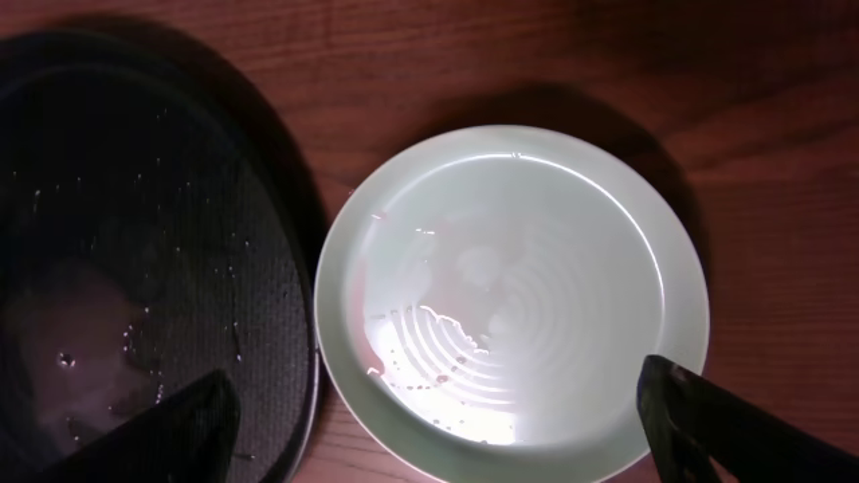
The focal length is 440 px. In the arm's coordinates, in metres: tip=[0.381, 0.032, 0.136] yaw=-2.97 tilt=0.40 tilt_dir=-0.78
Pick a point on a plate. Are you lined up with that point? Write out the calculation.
Plate: at (510, 295)
Spot straight below the gripper: (490, 279)
Offset right in the image ≈ 0.011 m
Offset up in the image ≈ -0.008 m
Image right, in the arm's axes = (cos(yaw), sin(yaw)) = (cos(-2.97), sin(-2.97)) = (-0.985, -0.171)
Image up, in the arm's axes = (-sin(yaw), cos(yaw)) = (0.171, -0.985)
Move = offset right × image right + offset up × image up = 0.011 × (-0.985, -0.171) + (-0.008) × (0.171, -0.985) = (-0.012, 0.006) m
New position = tip + move = (0.381, 0.032) + (-0.012, 0.006) = (0.369, 0.038) m
Distance to move = √((-0.012)² + 0.006²) = 0.013 m
Lined up (within 0.02 m)? 0.013 < 0.02, so yes
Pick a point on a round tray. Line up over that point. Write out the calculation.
Round tray: at (134, 269)
Spot straight below the gripper: (490, 279)
Offset right in the image ≈ -0.240 m
Offset up in the image ≈ -0.006 m, after correcting for the viewing angle (in raw pixels, the point is above the landing spot)
Image right, in the arm's axes = (cos(yaw), sin(yaw)) = (cos(-2.97), sin(-2.97)) = (-0.985, -0.171)
Image up, in the arm's axes = (-sin(yaw), cos(yaw)) = (0.171, -0.985)
Move = offset right × image right + offset up × image up = -0.240 × (-0.985, -0.171) + (-0.006) × (0.171, -0.985) = (0.235, 0.047) m
New position = tip + move = (0.381, 0.032) + (0.235, 0.047) = (0.616, 0.079) m
Distance to move = √(0.235² + 0.047²) = 0.240 m
Lined up before moving (within 0.02 m)? 0.240 ≥ 0.02, so no
